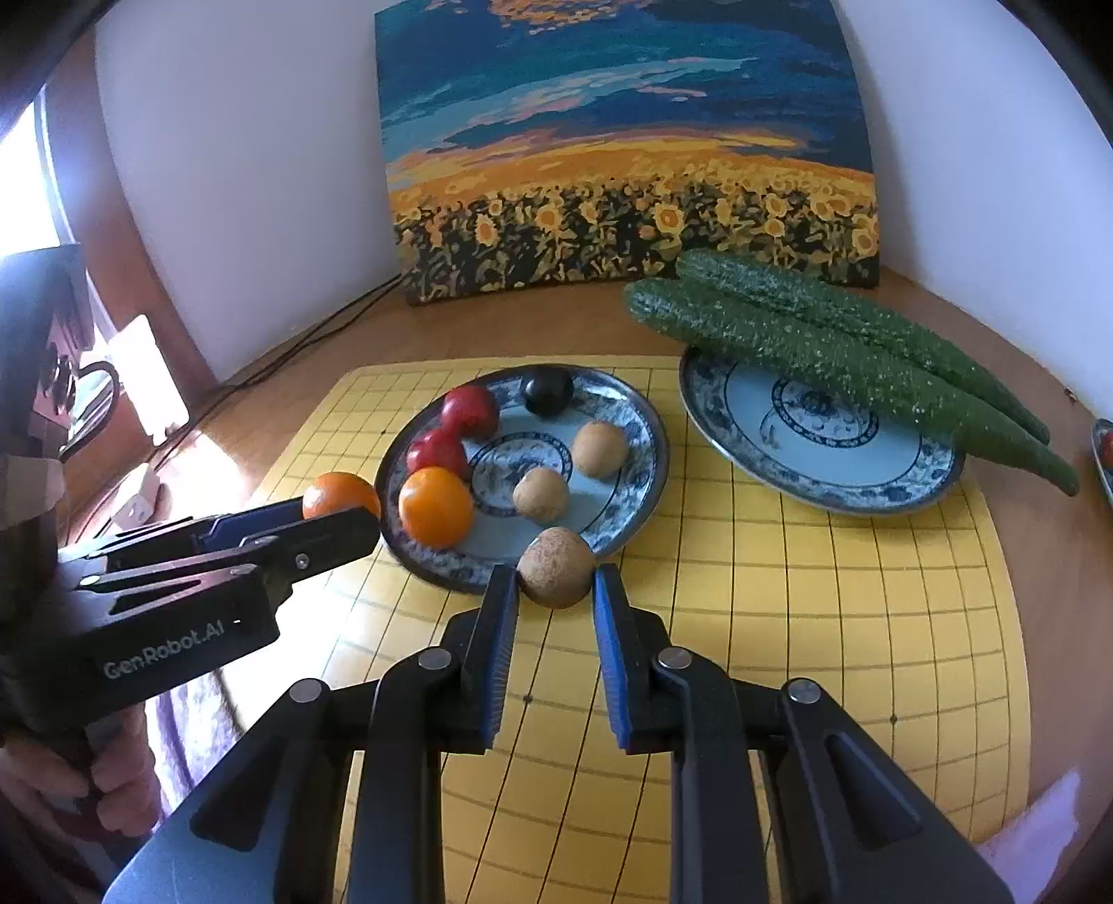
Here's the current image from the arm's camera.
Q: Applying a synthetic depth-of-field filter focused right near the lens, which would lose less detail, the small brown round fruit at (558, 563) or the sunflower painting?
A: the small brown round fruit
Q: Using screen coordinates where y increases downward, is the dy needed to move a cursor from the sunflower painting to the small brown round fruit at (558, 563) positive or negative?
A: positive
Q: Were both items moved onto the same ray from the camera without changing their distances, which would be the occluder, the sunflower painting or the small brown round fruit at (558, 563)?
A: the small brown round fruit
Q: Would the blue-patterned plate at (828, 453) sit on the right once the photo is rotated through 180 degrees?
A: no
